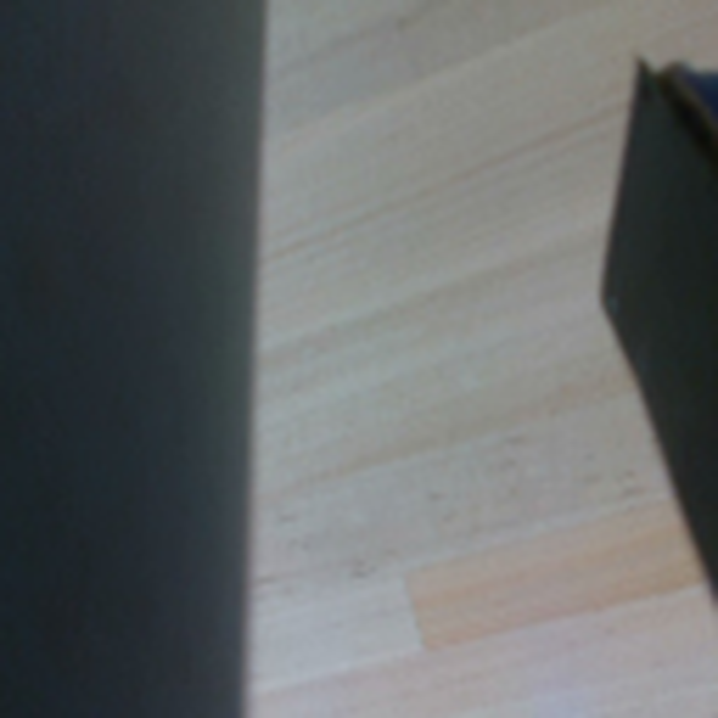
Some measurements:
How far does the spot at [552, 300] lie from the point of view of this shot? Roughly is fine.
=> That's 0.14 m.
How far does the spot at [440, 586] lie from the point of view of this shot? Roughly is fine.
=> That's 0.20 m.
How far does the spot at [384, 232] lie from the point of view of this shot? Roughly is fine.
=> That's 0.13 m.
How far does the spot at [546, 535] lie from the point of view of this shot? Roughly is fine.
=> That's 0.19 m.
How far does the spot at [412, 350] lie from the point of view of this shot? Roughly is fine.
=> That's 0.15 m.
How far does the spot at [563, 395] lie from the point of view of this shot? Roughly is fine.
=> That's 0.16 m.
